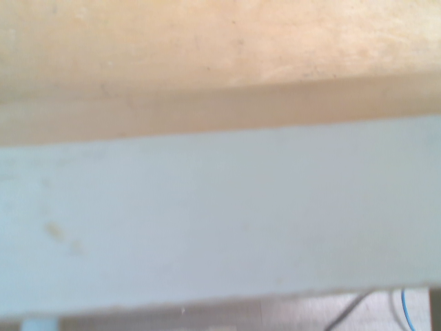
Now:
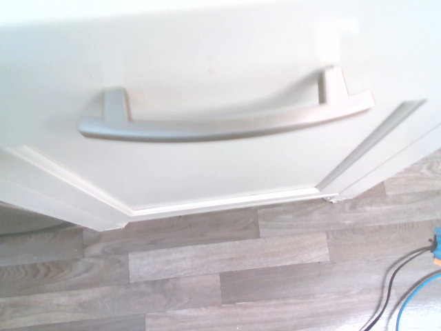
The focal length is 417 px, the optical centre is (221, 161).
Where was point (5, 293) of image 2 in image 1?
out of view
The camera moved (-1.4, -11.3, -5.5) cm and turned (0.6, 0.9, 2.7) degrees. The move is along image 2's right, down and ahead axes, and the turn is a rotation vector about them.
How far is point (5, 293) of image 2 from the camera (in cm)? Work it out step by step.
In image 1: out of view, so can't triangulate
Depth: about 95.1 cm
